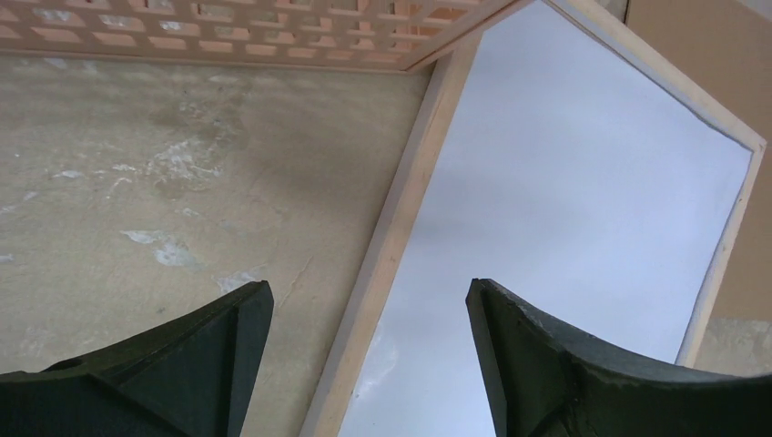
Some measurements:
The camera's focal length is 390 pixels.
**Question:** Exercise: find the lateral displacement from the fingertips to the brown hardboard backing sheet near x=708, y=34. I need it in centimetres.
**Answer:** Looks like 30.4 cm right.

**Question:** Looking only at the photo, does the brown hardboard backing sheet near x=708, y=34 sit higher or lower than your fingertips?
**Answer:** The brown hardboard backing sheet near x=708, y=34 is higher in the photo.

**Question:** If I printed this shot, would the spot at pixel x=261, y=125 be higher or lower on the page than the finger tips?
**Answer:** The spot at pixel x=261, y=125 is higher in the shot.

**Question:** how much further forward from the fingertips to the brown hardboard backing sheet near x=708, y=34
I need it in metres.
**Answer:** Around 0.292 m to go.

